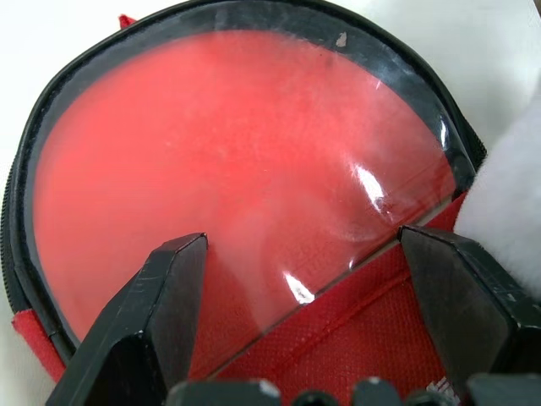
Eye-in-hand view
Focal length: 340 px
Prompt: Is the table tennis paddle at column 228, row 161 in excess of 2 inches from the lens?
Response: yes

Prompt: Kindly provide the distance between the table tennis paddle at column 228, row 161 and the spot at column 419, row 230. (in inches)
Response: 2.7 inches

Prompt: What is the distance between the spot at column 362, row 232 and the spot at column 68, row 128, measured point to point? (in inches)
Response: 4.4 inches

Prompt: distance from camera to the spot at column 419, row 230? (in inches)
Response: 3.6 inches

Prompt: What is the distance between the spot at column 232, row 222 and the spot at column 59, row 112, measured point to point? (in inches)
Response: 3.1 inches

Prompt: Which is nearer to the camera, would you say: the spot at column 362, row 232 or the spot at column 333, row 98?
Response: the spot at column 362, row 232

